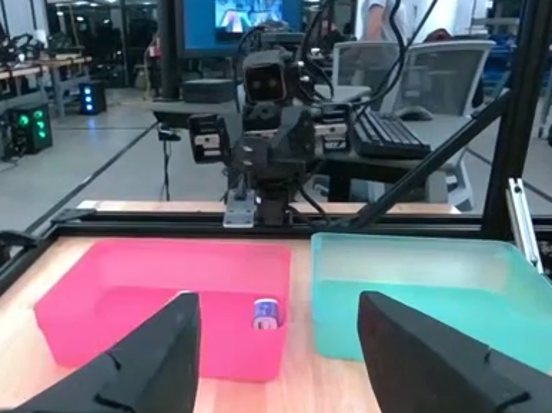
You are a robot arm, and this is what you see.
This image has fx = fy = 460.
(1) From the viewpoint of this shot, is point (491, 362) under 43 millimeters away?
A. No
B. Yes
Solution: A
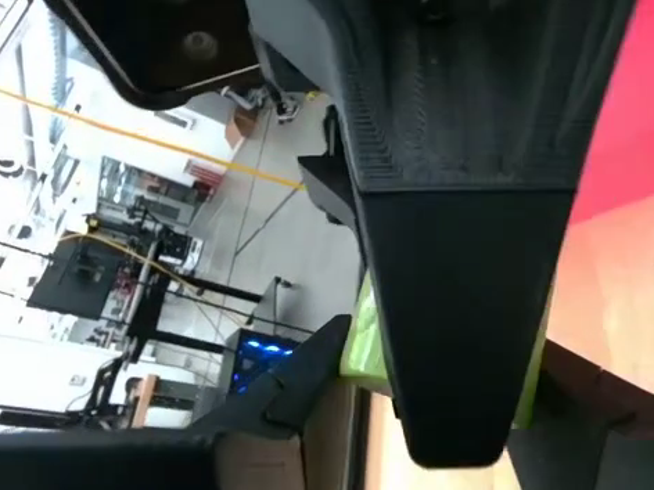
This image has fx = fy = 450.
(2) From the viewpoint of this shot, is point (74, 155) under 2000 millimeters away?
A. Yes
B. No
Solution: B
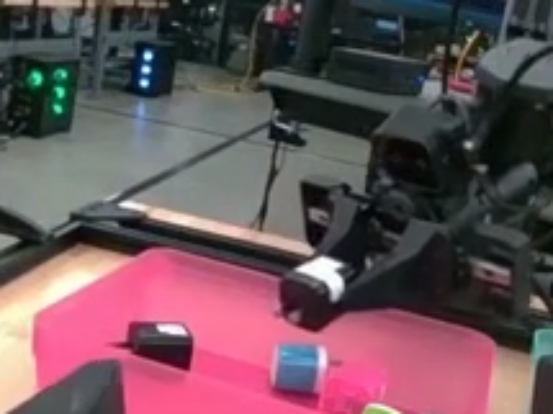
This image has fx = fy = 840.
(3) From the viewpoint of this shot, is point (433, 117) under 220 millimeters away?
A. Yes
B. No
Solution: B
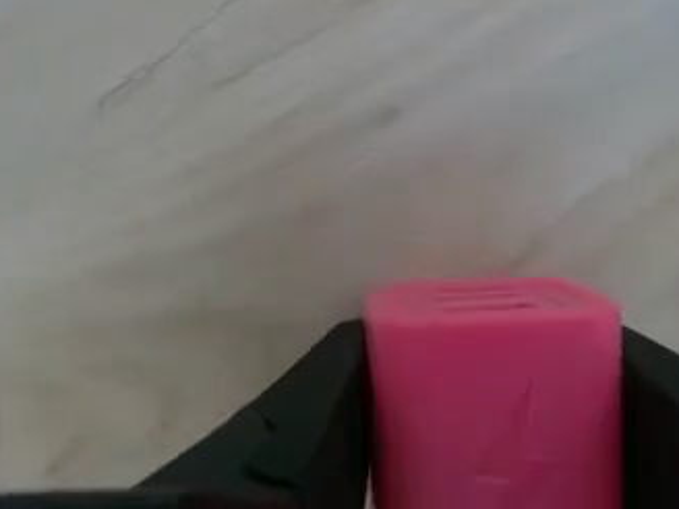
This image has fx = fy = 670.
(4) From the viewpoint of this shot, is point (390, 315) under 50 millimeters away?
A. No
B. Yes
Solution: A
